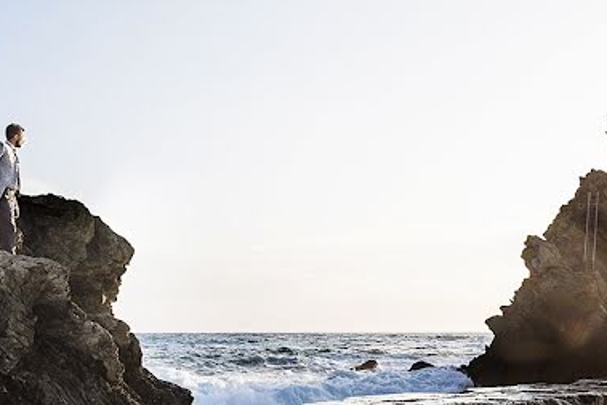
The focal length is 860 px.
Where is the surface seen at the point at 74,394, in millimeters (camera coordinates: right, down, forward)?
(-2571, 2169, 9631)

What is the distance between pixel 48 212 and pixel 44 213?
65mm

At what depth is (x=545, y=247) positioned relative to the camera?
38.6 m

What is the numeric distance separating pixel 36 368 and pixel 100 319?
1.81 metres

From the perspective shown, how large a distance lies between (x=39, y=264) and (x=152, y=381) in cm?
242

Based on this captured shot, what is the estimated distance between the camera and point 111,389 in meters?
9.98

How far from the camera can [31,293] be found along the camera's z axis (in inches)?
382

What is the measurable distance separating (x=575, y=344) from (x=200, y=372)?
18.9 meters

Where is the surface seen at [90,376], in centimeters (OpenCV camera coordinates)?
(-246, 202, 989)

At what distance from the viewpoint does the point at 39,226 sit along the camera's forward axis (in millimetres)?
11475

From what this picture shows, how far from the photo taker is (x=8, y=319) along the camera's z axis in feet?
30.8

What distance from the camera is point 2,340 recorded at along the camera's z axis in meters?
9.28

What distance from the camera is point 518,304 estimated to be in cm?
3845

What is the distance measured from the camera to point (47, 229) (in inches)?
452

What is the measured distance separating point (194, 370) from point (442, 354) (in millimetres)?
29981

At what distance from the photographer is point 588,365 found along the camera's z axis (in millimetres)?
35849

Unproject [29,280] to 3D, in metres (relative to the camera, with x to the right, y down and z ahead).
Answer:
(-3.07, 0.89, 9.66)

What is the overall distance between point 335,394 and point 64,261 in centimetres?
2329
